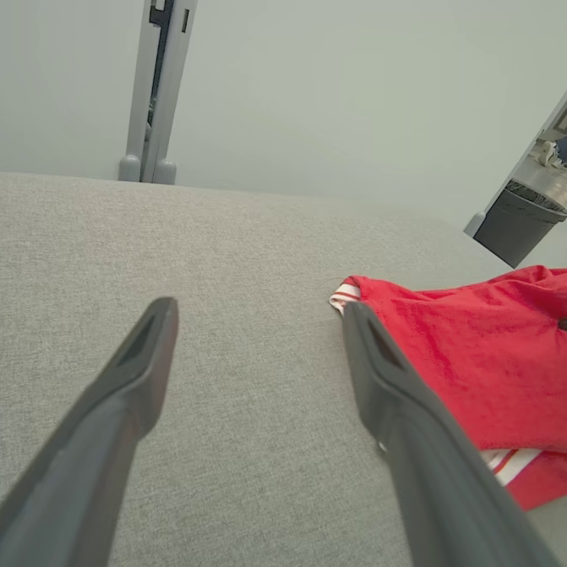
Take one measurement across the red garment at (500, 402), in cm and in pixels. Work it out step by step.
True size ≈ 17.0 cm
Edges: (467, 286), (530, 508)
Size in the image = √((530 − 467)² + (508 − 286)²) = 231 px
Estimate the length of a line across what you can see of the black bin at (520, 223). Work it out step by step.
True size ≈ 18.8 cm
Edges: (493, 204), (541, 239)
Size in the image = √((541 − 493)² + (239 − 204)²) = 59 px
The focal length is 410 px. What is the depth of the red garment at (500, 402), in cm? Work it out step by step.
Distance from the camera = focal length × true size ÷ size in the image = 410 × 17.0 ÷ 231 = 30.2 cm
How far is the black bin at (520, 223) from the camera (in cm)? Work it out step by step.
Distance from the camera = focal length × true size ÷ size in the image = 410 × 18.8 ÷ 59 = 130.6 cm
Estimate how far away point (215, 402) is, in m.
0.252
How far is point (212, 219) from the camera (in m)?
0.424
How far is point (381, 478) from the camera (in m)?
0.252
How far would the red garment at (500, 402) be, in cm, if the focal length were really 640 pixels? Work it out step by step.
Distance from the camera = focal length × true size ÷ size in the image = 640 × 17.0 ÷ 231 = 47.1 cm
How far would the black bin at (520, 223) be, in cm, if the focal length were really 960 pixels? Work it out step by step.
Distance from the camera = focal length × true size ÷ size in the image = 960 × 18.8 ÷ 59 = 305.9 cm
